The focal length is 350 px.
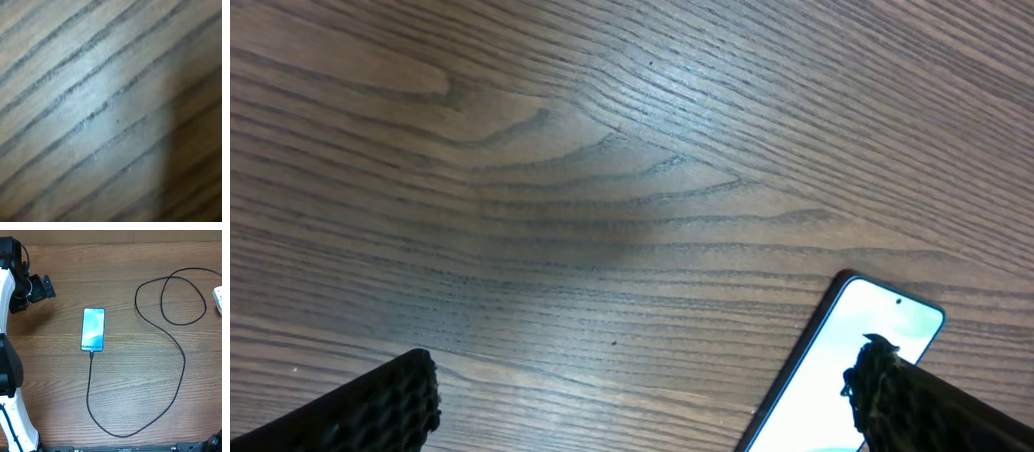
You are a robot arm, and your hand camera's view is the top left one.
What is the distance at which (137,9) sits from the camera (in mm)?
107

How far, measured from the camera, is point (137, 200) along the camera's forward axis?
110 mm

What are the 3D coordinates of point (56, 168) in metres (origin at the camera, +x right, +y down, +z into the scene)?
(-0.018, 0.019, 0.112)

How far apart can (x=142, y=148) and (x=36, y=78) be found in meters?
0.041

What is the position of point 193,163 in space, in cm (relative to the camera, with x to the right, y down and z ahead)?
(2.5, 1.6, 10.8)

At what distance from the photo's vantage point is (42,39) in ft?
0.363

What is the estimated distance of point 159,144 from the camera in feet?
0.356

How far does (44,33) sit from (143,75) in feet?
0.113

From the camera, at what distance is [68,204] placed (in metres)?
0.112

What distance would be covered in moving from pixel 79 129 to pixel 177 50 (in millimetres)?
39

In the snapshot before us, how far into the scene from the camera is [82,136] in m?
0.111

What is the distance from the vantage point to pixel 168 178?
0.109 m

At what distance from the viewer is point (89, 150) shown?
0.111 metres

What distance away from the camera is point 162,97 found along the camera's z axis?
0.108 meters

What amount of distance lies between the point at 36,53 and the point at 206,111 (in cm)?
5.6

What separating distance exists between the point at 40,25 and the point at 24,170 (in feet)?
0.157

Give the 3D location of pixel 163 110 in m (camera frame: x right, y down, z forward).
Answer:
(0.016, 0.000, 0.108)
